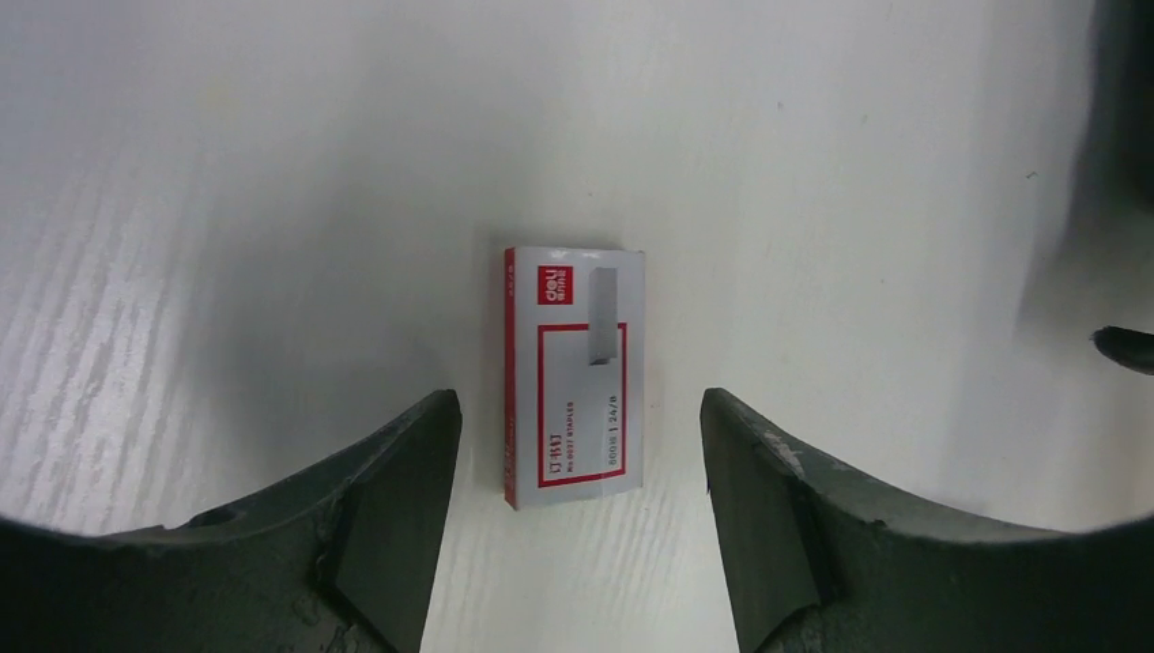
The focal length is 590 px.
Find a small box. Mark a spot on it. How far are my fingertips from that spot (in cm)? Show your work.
Where the fingertips would meet: pixel (578, 402), depth ≈ 14.9 cm
Small box: pixel (574, 289), depth ≈ 15.4 cm
Ahead = object depth − fingertip depth = 15.4 − 14.9 = 0.5 cm
Right of the fingertips ≈ -0.1 cm
Down from the fingertips ≈ -2.9 cm
Straight-line distance = √(ahead² + right² + down²) = √(0.5² + (-0.1)² + (-2.9)²) = 2.9 cm
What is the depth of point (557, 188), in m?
0.162
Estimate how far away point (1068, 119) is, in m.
0.290
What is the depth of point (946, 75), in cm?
24.1
